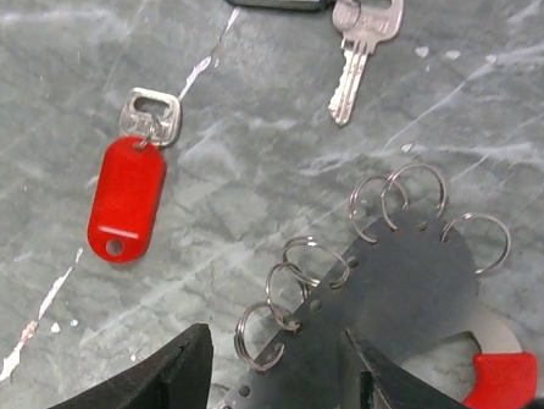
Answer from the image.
Query: How far left/right must the TCP travel to sit in line with the red fob near x=132, y=173? I need it in mm. No need to be exact. Return JSON. Count left as positive.
Result: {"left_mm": 57}
Query: So how far away from us is the red fob near x=132, y=173 in this picture? I need it in mm. No need to be exact. Return JSON.
Result: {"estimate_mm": 180}
